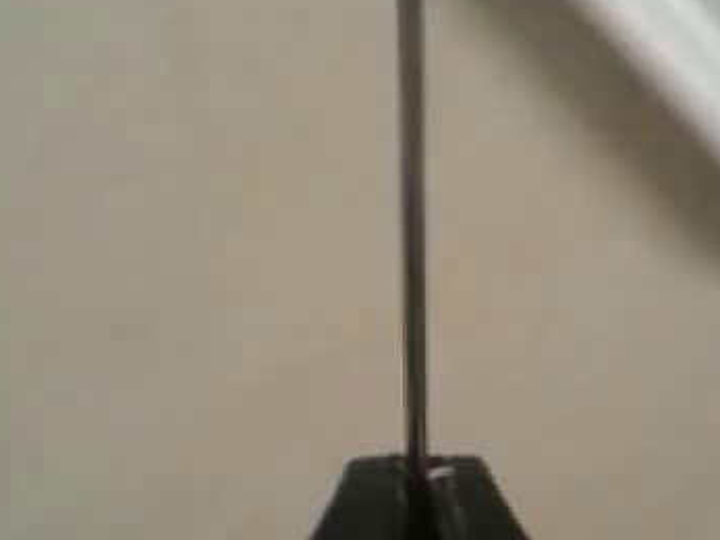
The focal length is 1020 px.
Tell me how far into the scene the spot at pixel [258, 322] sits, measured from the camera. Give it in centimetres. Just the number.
22.9
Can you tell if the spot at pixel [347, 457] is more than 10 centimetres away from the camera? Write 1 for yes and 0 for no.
1
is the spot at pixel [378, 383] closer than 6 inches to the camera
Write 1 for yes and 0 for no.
0
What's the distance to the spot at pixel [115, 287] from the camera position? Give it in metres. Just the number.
0.230
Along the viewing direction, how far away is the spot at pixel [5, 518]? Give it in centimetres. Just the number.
24.8
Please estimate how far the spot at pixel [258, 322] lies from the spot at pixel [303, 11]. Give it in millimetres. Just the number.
68
